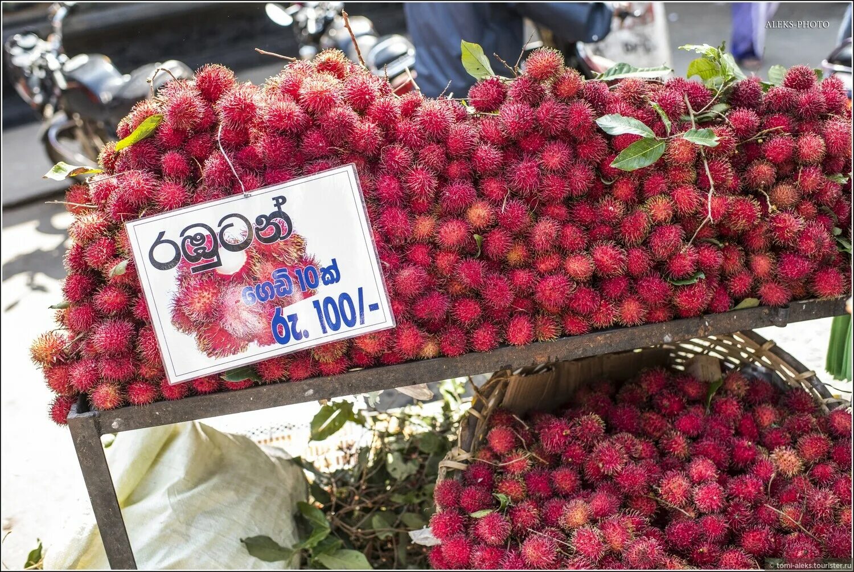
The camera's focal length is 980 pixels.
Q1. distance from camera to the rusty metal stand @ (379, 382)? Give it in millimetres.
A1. 1172

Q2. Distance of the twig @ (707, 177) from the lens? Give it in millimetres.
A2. 1183

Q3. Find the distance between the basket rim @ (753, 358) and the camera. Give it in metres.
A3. 1.445

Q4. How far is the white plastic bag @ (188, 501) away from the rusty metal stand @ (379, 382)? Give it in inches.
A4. 17.5

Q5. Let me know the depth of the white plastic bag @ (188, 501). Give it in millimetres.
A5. 1442

